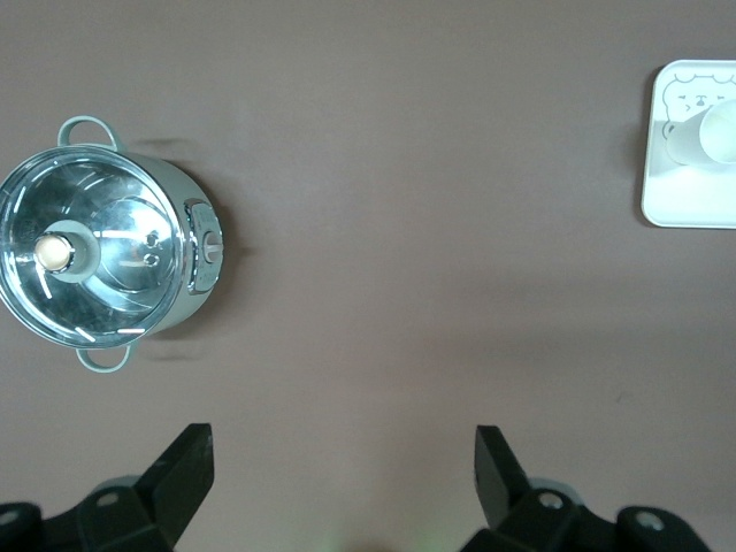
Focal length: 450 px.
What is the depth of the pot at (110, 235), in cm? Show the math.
Actual size ≈ 26.3 cm
Opposite edges: (22, 322), (176, 169)
Size in pixels = sqrt((176 - 22)^2 + (322 - 169)^2) = 217 px
Depth = focal length * actual size / size in pixels = 450 * 26.3 / 217 = 54.5 cm
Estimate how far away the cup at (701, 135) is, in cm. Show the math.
Actual size ≈ 6.2 cm
Opposite edges: (701, 112), (701, 163)
Size in pixels = 163 - 112 = 51 px
Depth = focal length * actual size / size in pixels = 450 * 6.2 / 51 = 54.7 cm
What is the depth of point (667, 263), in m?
0.64
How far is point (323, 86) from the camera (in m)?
0.62
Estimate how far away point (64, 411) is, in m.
0.69
